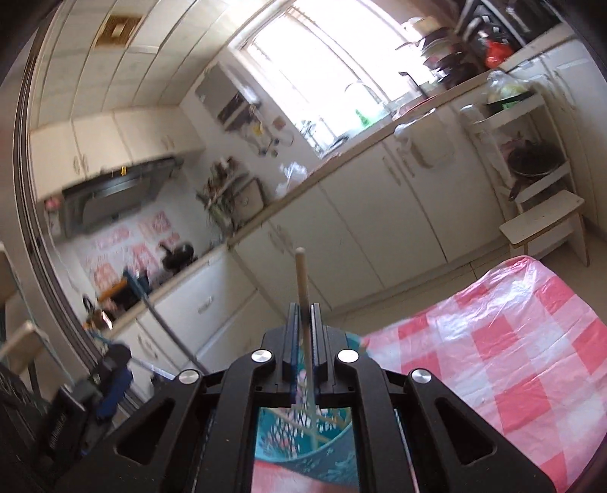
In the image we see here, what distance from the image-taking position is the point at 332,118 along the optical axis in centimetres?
145.4

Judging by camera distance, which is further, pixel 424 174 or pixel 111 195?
pixel 111 195

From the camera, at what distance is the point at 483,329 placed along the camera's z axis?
0.867 ft

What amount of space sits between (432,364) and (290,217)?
3.520 ft

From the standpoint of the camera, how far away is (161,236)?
1.621 meters

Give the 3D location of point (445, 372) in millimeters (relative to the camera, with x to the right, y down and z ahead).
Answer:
(200, 167, 255)

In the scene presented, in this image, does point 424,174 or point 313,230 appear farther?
point 313,230

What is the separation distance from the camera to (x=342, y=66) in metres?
1.261

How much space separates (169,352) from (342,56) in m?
2.136

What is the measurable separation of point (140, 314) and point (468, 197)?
5.328 ft

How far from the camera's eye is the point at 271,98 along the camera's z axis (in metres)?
1.452

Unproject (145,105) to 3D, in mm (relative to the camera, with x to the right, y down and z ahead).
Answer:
(-1434, -1344, 1411)

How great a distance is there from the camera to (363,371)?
0.074 m

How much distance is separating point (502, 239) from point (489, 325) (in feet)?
3.142

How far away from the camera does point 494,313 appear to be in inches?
10.54

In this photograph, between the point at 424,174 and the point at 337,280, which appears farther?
the point at 337,280

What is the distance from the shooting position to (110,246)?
4.150ft

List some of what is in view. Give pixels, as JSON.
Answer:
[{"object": "teal holder", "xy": [303, 451]}]
